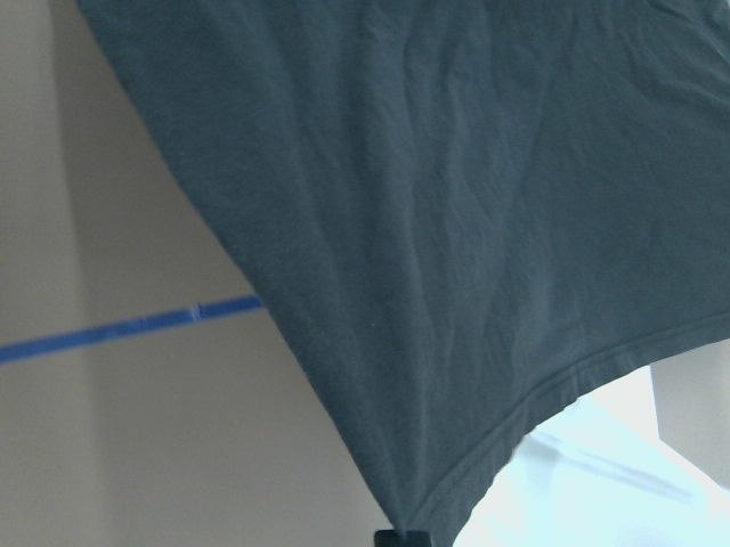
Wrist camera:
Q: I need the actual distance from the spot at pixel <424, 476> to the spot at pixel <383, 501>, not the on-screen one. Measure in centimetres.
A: 2.2
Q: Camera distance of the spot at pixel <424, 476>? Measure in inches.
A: 8.0
